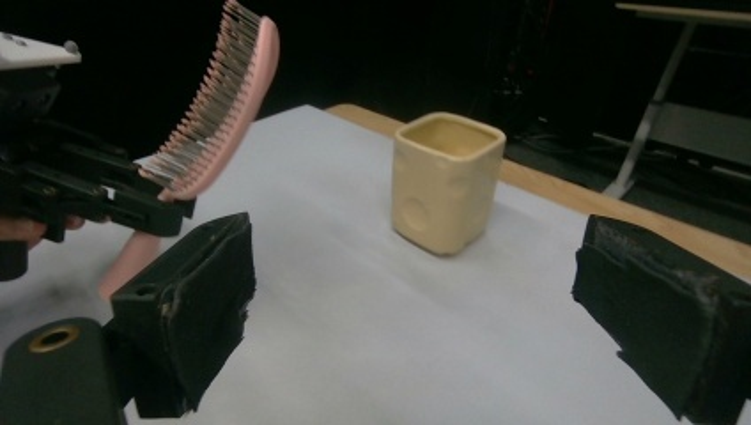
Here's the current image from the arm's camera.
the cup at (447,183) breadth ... 10 centimeters.
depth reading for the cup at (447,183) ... 32 centimeters.
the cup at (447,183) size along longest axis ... 13 centimeters.
